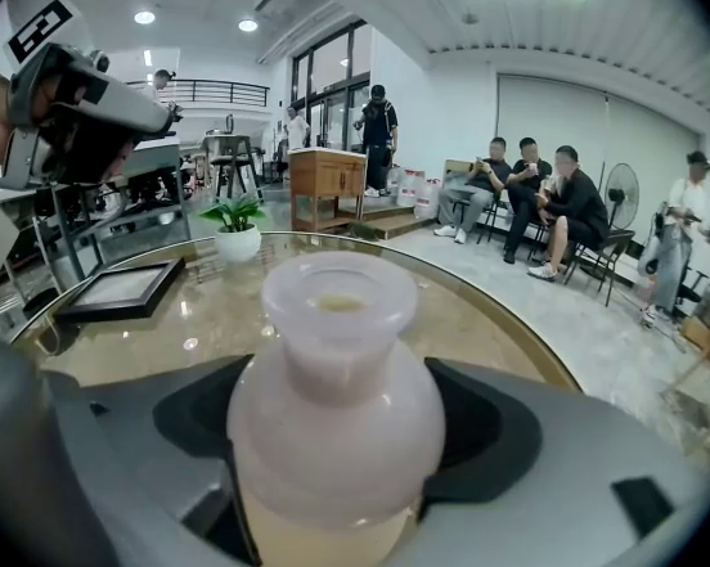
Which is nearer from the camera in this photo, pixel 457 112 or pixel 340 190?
pixel 340 190

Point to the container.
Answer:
(338, 379)

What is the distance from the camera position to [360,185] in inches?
63.97

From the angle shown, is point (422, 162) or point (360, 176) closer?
point (360, 176)

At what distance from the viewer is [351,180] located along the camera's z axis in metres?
1.527

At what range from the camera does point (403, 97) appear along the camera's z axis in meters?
2.531

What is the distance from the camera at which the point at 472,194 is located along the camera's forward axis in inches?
68.64

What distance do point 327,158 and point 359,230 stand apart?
685 millimetres

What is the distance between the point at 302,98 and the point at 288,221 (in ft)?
18.424

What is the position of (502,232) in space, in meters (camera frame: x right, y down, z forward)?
(2.211, -0.723, 2.466)

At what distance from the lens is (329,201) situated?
1855mm

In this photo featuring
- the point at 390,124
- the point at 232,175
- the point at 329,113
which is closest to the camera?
the point at 232,175

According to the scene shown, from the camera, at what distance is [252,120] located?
4870 mm

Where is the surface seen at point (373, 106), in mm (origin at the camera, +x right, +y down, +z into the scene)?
(270, -2192, 1846)

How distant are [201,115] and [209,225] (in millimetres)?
6525

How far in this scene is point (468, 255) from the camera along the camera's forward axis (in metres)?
1.626

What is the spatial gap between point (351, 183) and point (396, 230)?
25.17 inches

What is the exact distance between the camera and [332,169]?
133.1 cm
